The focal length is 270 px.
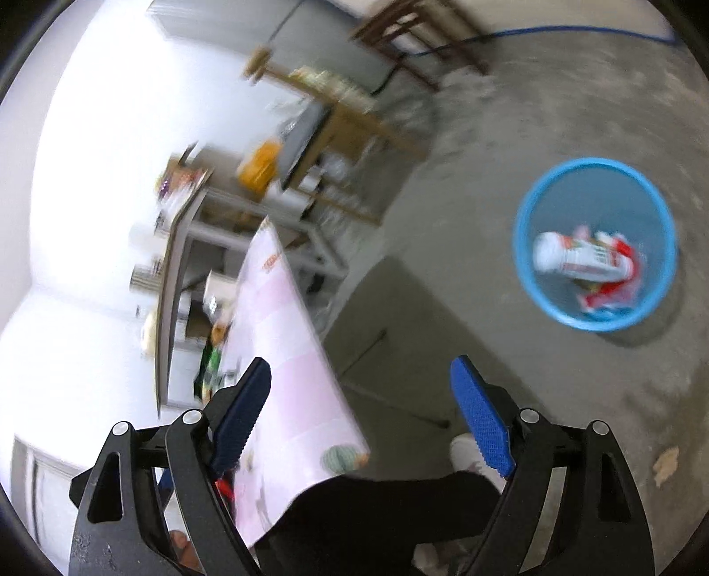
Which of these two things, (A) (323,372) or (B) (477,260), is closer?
(A) (323,372)

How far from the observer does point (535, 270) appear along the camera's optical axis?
1.163ft

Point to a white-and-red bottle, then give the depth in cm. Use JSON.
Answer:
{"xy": [575, 259], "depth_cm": 29.8}

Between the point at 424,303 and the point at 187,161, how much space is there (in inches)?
77.91

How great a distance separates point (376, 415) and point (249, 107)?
2.06m

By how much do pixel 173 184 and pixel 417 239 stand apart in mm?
1700

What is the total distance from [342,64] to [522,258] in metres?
1.49

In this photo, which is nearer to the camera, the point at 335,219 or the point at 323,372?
the point at 323,372

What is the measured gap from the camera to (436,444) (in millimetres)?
611

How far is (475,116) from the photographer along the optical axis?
714 mm

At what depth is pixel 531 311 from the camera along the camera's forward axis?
507 millimetres

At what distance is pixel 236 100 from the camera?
1.45 meters

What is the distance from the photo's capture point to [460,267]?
0.69 metres

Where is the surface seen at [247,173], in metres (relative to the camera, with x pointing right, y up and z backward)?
(-0.734, 0.770, -1.540)

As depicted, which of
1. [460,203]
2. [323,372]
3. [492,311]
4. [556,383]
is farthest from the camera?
[460,203]

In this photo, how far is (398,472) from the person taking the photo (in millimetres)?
677

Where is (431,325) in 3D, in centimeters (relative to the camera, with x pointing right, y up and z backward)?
(19.4, -9.1, -73.4)

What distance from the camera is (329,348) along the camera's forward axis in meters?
1.14
